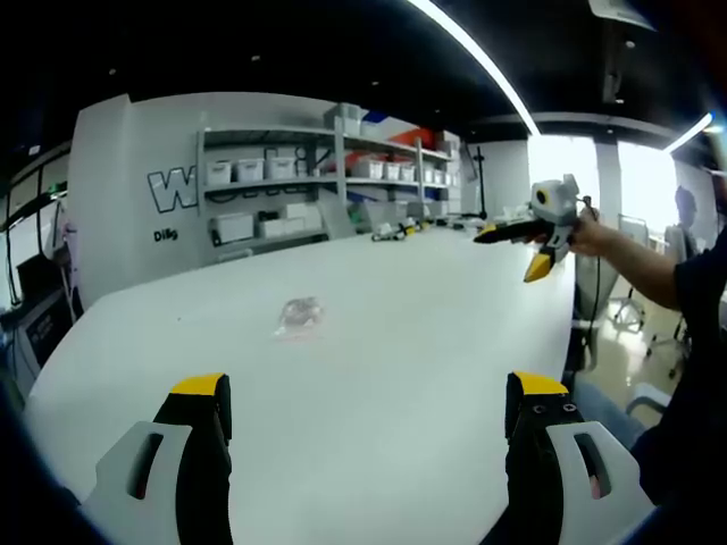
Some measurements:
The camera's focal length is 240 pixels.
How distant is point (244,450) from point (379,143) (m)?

3.150

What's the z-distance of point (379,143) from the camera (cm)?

271.9

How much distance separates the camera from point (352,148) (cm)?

277.6

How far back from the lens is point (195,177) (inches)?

73.4

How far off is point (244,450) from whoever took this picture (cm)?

16.4

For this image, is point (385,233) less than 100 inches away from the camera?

yes

